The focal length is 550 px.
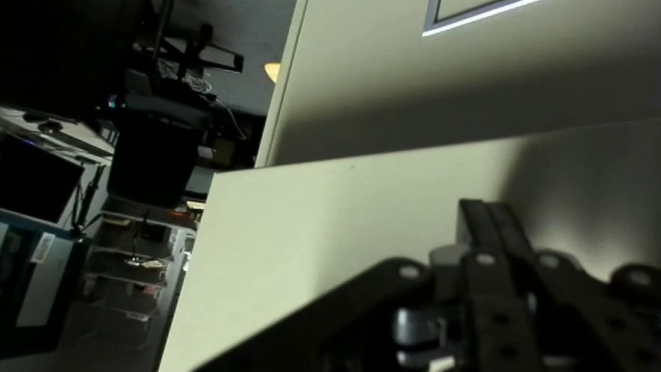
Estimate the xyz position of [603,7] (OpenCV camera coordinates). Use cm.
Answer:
(10.3, -6.8, 19.9)

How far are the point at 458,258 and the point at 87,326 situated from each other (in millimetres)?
4938

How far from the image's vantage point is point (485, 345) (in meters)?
0.088

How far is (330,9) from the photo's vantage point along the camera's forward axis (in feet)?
1.180

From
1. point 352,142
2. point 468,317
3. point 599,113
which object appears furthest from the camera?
point 352,142

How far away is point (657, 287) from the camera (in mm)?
110

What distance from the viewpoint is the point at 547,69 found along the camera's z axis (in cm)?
20.9

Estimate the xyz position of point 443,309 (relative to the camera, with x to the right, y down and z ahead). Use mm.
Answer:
(25, 28, 120)

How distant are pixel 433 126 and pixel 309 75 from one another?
4.98 inches

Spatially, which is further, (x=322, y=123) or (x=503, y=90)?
(x=322, y=123)

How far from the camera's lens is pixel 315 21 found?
36.8cm

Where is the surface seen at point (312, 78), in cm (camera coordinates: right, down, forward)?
(-1.1, -6.8, 34.6)

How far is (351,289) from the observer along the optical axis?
0.114 m

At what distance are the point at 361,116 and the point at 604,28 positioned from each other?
5.12 inches

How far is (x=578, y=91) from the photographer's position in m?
0.195

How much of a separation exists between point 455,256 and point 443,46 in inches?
5.97

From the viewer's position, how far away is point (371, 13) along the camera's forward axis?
0.321 metres

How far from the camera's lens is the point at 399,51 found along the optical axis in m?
0.287

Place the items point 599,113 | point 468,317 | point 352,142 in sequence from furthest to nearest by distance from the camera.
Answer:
point 352,142 → point 599,113 → point 468,317

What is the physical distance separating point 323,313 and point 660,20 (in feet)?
0.522

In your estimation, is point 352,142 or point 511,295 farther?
point 352,142

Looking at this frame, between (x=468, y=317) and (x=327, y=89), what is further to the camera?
(x=327, y=89)

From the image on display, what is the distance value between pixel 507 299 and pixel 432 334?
0.084 ft
